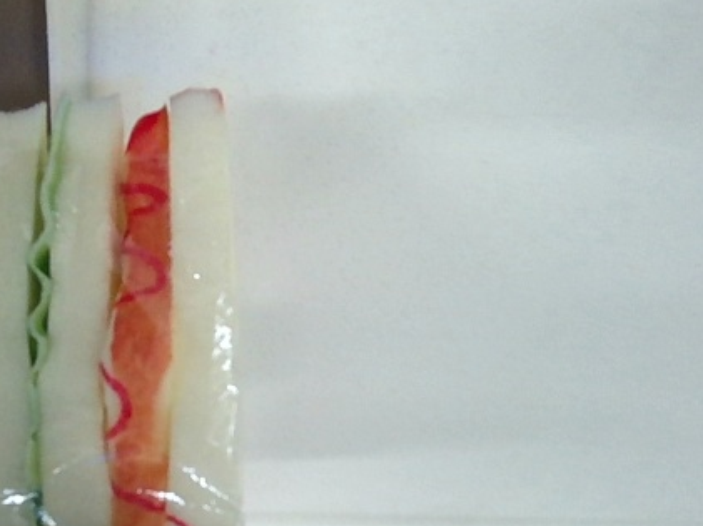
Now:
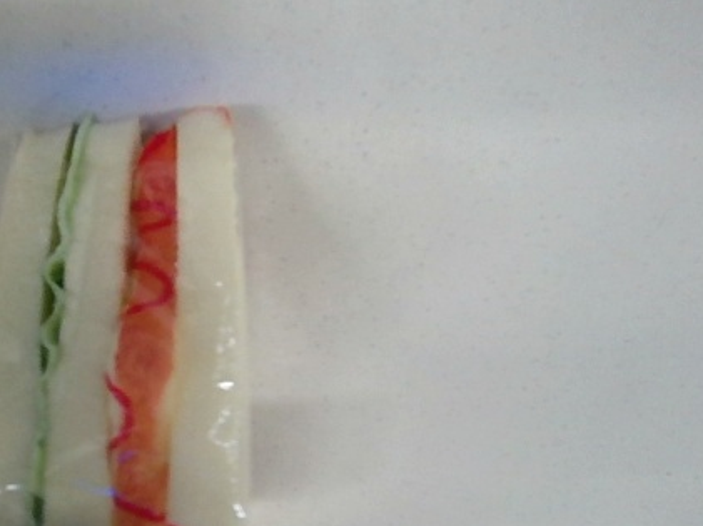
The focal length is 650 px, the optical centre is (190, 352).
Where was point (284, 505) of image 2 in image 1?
[304, 401]
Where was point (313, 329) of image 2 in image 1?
[344, 267]
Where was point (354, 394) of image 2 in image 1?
[366, 318]
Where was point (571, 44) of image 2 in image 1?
[535, 89]
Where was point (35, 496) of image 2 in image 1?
moved
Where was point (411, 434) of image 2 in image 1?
[401, 352]
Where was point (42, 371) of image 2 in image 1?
moved
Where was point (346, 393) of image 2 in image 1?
[360, 317]
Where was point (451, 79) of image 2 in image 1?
[458, 103]
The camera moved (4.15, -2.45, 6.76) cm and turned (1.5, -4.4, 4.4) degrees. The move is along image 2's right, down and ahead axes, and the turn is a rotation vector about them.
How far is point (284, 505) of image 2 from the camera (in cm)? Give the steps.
Same point in image 1: (304, 401)
Lens distortion: small
With the camera's turn undone = (304, 401) rotated by (-1.5, 4.4, -4.4) degrees = (361, 408)
Disparity in y = 408 - 505 = -97 px
Pixels from centre = 408 - 352 = 56 px
Depth = (focal length * move down - pixels from centre * move ahead) / disparity = (650 * (-2.45) - 56 * 6.76) / (-97) = (-1592.5 - 378.56) / (-97) = -1971.06 / (-97) = 20.3 cm
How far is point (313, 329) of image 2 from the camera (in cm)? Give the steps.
Same point in image 1: (344, 267)
Lens distortion: small
With the camera's turn undone = (344, 267) rotated by (-1.5, 4.4, -4.4) degrees = (391, 269)
Disparity in x = 391 - 313 = 78 px
Pixels from centre = 391 - 190 = 201 px
Depth = (focal length * move right - pixels from centre * move ahead) / disparity = (650 * 4.15 - 201 * 6.76) / 78 = (2697.5 - 1358.76) / 78 = 1338.74 / 78 = 17.2 cm
